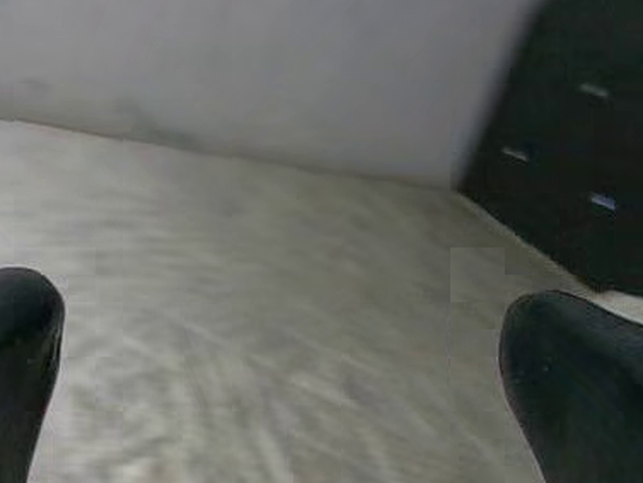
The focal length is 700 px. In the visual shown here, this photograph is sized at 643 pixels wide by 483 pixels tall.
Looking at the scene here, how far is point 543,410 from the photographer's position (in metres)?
0.09

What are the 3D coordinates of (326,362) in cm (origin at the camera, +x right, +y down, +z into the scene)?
(0.5, 14.3, 81.5)

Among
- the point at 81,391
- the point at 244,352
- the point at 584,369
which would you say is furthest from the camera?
the point at 244,352

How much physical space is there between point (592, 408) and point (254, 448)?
58.6cm

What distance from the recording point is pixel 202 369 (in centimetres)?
71.7

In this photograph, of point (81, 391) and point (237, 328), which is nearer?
point (81, 391)

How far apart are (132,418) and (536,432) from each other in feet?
1.88

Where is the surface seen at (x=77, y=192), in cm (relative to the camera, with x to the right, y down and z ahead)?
(-36.9, -7.6, 101.6)

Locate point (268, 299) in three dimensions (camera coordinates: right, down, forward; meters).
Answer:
(-0.070, 0.077, 0.907)

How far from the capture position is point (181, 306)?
81.9 cm

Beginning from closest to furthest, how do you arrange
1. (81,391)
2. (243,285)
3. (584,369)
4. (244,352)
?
1. (584,369)
2. (81,391)
3. (244,352)
4. (243,285)

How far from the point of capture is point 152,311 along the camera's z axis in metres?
0.79

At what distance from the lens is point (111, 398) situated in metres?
0.63

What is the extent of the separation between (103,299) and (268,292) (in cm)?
23.2

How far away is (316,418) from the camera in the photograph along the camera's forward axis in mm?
708

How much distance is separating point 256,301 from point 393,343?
0.608 feet

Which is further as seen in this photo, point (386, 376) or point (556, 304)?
point (386, 376)

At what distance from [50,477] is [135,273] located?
1.198 ft

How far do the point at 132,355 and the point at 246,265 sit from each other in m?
0.30

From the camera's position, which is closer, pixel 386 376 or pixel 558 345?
pixel 558 345

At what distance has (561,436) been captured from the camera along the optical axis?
0.293ft

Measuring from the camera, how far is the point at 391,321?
37.90 inches

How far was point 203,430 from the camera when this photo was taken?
0.63 m
